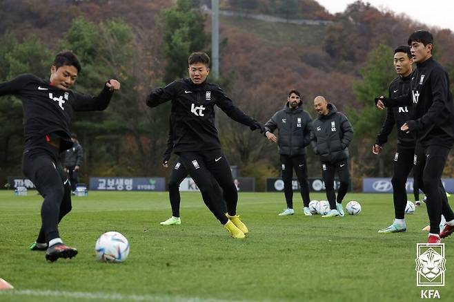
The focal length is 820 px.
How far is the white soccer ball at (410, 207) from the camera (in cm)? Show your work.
Opposite edges: (410, 200), (410, 213)
True span ≈ 27.0 cm
Apparent span = 213 - 200 = 13 px
Distance = focal length × true span / apparent span = 820 × 27.0 / 13 = 1703.1 cm
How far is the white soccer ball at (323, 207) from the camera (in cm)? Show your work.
Opposite edges: (323, 200), (323, 215)
True span ≈ 30.1 cm
Apparent span = 215 - 200 = 15 px
Distance = focal length × true span / apparent span = 820 × 30.1 / 15 = 1645.5 cm
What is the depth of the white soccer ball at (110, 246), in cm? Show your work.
Opposite edges: (94, 246), (129, 246)
True span ≈ 32.1 cm
Apparent span = 129 - 94 = 35 px
Distance = focal length × true span / apparent span = 820 × 32.1 / 35 = 752.1 cm
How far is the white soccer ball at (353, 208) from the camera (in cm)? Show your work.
Opposite edges: (345, 208), (361, 208)
True span ≈ 32.2 cm
Apparent span = 361 - 345 = 16 px
Distance = focal length × true span / apparent span = 820 × 32.2 / 16 = 1650.3 cm
